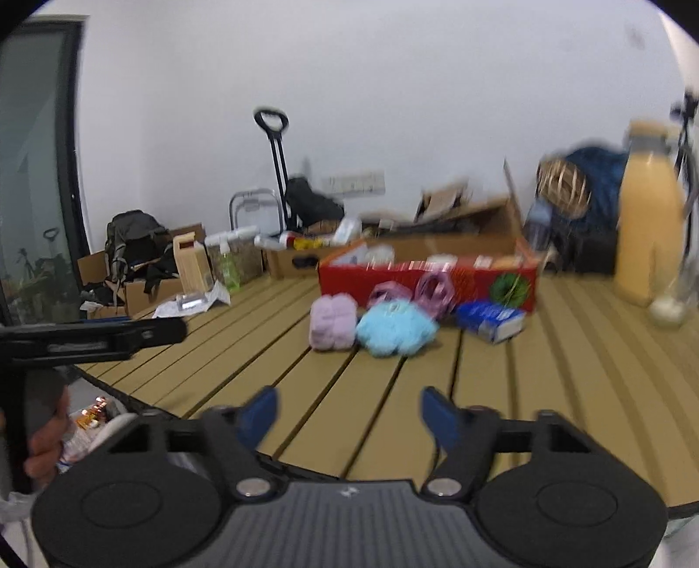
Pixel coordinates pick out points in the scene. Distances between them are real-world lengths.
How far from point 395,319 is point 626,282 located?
426mm

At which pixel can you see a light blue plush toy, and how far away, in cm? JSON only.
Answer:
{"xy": [396, 328], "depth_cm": 35.3}

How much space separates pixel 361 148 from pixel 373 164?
0.265 feet

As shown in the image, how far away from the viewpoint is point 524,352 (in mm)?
320

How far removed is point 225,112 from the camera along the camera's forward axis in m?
1.234

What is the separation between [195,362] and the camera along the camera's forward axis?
15.49 inches

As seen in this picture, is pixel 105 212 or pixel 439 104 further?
pixel 105 212

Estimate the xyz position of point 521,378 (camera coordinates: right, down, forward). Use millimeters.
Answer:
(165, 60, 280)

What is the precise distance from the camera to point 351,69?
99.5 centimetres

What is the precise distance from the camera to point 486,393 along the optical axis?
0.269m

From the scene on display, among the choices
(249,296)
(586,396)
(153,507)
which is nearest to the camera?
(153,507)

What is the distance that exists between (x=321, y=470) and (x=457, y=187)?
34.24 inches

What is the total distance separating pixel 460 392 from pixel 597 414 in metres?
0.132

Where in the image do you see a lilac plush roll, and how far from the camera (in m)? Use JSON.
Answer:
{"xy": [332, 321], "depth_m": 0.381}

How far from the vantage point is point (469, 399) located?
267mm

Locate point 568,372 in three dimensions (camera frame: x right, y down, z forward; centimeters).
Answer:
(21.8, 5.7, 26.9)

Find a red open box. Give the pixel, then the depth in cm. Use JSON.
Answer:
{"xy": [387, 275], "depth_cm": 45.1}

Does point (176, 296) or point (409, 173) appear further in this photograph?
point (409, 173)

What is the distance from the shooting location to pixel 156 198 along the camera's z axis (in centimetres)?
155.8

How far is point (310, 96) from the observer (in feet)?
3.596
